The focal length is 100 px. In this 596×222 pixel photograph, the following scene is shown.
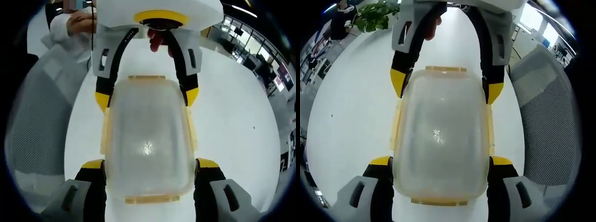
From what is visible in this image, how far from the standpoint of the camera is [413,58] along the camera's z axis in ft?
0.29

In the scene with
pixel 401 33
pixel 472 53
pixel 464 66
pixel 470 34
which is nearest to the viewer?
pixel 401 33

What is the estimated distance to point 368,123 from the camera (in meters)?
0.17

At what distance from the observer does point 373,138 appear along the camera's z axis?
6.18 inches

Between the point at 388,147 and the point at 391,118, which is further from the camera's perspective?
the point at 391,118

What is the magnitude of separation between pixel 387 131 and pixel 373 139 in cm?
4.2

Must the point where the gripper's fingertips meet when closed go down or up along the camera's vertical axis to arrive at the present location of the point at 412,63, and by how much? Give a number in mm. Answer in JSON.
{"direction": "up", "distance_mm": 103}

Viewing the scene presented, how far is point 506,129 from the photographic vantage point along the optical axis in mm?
176

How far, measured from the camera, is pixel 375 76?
21.9cm

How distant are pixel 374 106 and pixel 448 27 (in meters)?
0.47

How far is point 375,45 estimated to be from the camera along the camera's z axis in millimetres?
302

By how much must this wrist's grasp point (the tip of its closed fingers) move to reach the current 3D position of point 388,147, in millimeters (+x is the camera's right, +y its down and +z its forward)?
(-102, 16, 29)

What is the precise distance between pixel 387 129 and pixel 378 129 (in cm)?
2.4

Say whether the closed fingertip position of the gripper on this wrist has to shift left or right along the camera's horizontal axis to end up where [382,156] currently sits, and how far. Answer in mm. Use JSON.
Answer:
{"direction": "left", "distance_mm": 118}

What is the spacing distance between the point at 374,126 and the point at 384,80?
122 mm

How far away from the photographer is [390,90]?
200mm

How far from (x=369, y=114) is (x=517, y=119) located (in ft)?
1.13

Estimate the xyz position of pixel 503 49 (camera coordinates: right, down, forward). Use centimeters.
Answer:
(5.8, -6.2, 6.9)

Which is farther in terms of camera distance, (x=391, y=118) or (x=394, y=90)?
(x=394, y=90)

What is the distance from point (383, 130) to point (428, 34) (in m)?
0.18

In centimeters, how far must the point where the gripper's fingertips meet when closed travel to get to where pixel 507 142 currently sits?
13.8

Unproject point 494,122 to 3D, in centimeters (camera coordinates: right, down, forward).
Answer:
(10.0, 2.1, 18.1)

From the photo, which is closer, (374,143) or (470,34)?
(374,143)

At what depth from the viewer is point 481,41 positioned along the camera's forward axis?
0.239 feet

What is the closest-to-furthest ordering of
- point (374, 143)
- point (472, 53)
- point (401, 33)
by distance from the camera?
point (401, 33) → point (374, 143) → point (472, 53)

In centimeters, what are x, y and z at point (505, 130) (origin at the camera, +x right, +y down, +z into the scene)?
(12.6, 3.8, 17.5)

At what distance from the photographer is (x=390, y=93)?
0.644 feet
